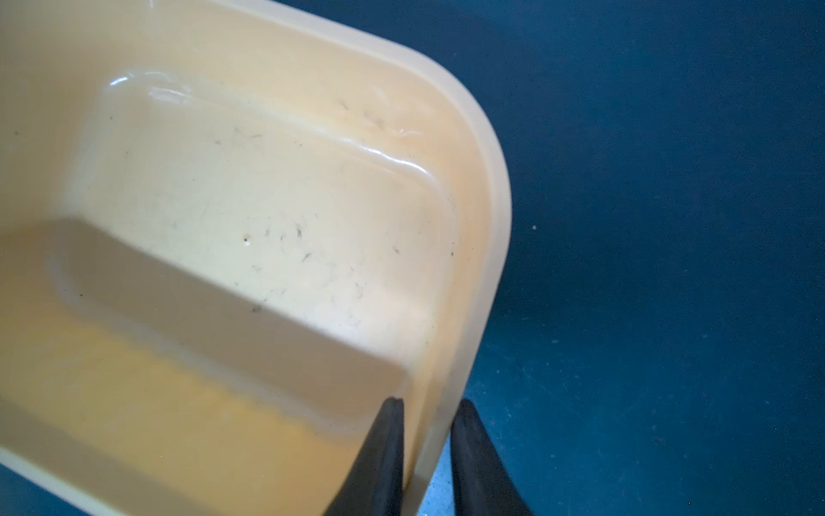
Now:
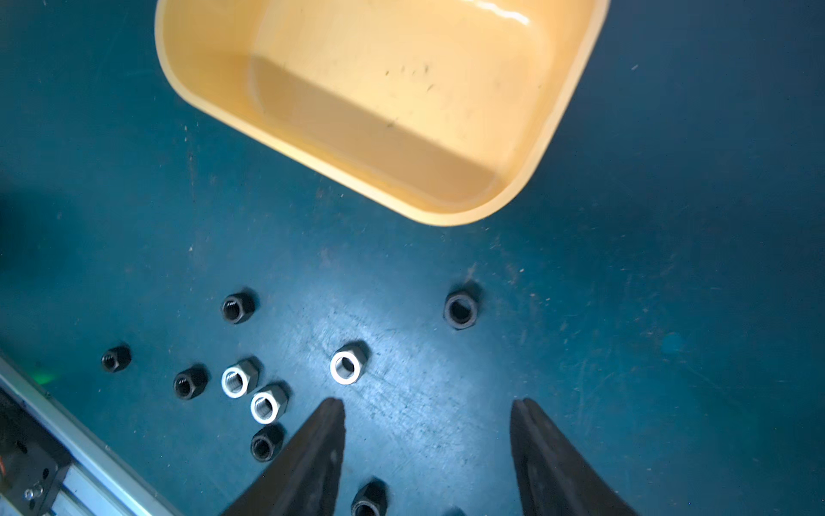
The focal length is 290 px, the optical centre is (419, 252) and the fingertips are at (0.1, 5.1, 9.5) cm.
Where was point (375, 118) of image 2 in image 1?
[234, 299]
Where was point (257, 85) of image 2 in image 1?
[67, 260]
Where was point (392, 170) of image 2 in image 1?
[264, 373]
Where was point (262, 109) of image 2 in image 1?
[72, 294]
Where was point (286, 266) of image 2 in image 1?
out of view
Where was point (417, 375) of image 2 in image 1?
out of view
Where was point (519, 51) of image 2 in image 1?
[421, 207]
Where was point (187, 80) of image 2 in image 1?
out of view
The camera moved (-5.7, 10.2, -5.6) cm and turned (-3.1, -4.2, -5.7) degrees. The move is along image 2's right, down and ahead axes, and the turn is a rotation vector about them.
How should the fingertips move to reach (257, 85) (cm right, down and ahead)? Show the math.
Same point in image 1: (67, 260)
Lens distortion: small
With the camera's turn undone = (67, 260) rotated by (3.1, 4.2, 5.7) degrees = (116, 213)
Disparity in x = 116 - 257 = -141 px
Pixels from centre = 116 - 419 = -303 px
Depth = (focal length * move right - pixels from centre * move ahead) / disparity = (290 * (-5.7) - (-303) * (-5.6)) / (-141) = (-1653 - 1696.8) / (-141) = -3349.8 / (-141) = 23.8 cm
Right of the camera ≈ -13.4 cm
Down from the camera ≈ -12.9 cm
From the fingertips = (right, down, depth) - fingertips = (-13.4, -12.9, 23.8) - (0.1, 5.1, 9.5) = (-13.5, -18.0, 14.3) cm
Is that point where the fingertips would close? no
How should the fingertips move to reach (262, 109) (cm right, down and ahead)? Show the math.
Same point in image 1: (72, 294)
Lens distortion: small
With the camera's turn undone = (72, 294) rotated by (3.1, 4.2, 5.7) degrees = (119, 245)
Disparity in x = 119 - 262 = -143 px
Pixels from centre = 119 - 419 = -300 px
Depth = (focal length * move right - pixels from centre * move ahead) / disparity = (290 * (-5.7) - (-300) * (-5.6)) / (-143) = (-1653 - 1680) / (-143) = -3333 / (-143) = 23.3 cm
Right of the camera ≈ -12.7 cm
Down from the camera ≈ -10.8 cm
From the fingertips = (right, down, depth) - fingertips = (-12.7, -10.8, 23.3) - (0.1, 5.1, 9.5) = (-12.8, -15.9, 13.8) cm
Is that point where the fingertips would close? no
